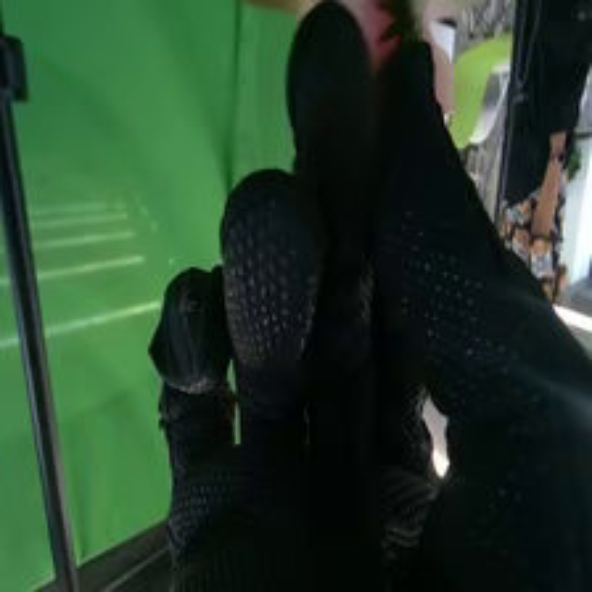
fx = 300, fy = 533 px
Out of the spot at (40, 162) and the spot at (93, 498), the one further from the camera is the spot at (93, 498).
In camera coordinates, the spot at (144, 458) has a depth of 118.0 cm.
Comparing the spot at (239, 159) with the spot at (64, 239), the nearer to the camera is the spot at (64, 239).
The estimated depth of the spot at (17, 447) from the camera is 94.6 cm.
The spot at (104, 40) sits 89.7 cm from the camera.
